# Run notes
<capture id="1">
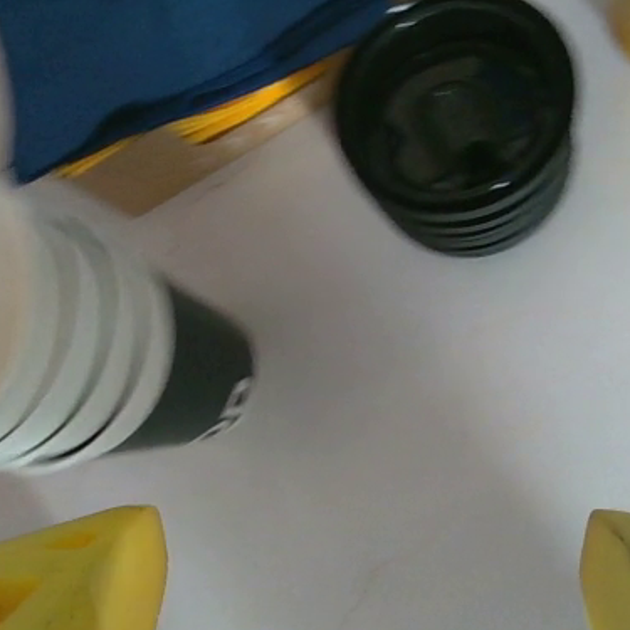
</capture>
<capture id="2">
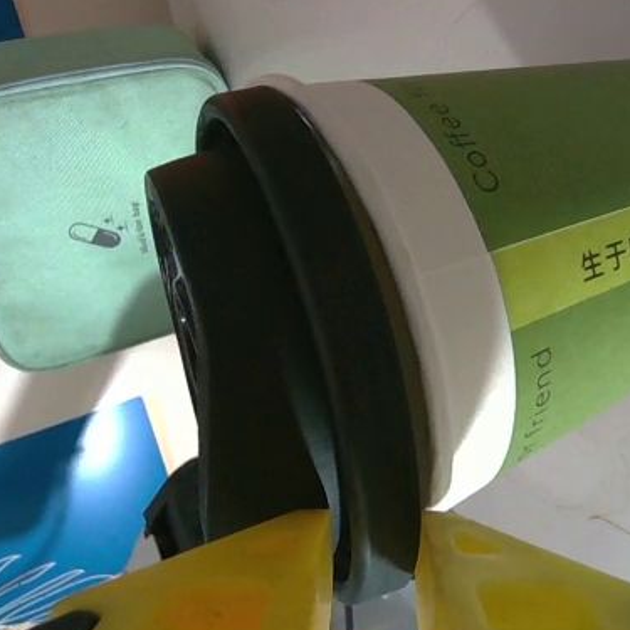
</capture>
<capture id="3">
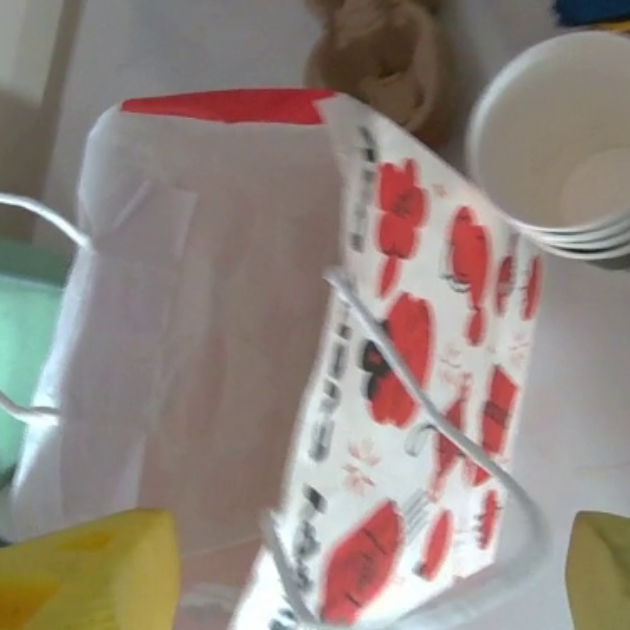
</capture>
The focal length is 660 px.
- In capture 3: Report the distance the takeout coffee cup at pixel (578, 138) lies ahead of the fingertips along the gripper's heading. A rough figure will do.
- 29 cm
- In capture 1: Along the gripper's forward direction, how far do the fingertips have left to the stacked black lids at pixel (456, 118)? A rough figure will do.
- 19 cm
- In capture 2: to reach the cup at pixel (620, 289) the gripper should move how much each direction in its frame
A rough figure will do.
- right 4 cm, then up 3 cm, then forward 3 cm
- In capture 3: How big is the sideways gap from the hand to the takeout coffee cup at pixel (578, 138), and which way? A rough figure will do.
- right 11 cm
